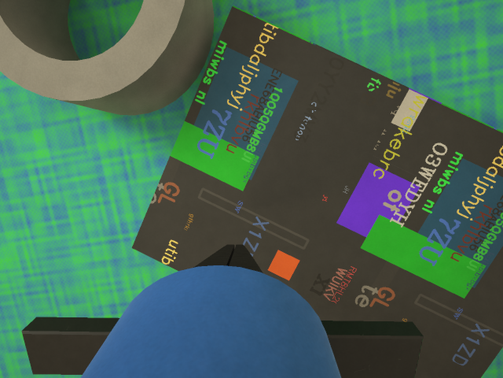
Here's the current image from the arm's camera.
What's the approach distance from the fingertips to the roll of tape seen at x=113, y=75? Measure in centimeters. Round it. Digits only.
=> 2
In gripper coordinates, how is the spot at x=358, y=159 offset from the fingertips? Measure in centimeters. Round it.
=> 7 right, 4 up and 3 forward
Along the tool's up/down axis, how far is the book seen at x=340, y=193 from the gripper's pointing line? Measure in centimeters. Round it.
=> 2 up
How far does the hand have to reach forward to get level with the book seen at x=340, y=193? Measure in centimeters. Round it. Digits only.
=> 3
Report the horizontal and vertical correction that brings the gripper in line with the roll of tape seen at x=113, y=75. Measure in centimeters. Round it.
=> 6 left and 8 up
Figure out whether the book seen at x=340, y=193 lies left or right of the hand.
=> right
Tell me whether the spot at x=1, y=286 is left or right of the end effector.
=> left
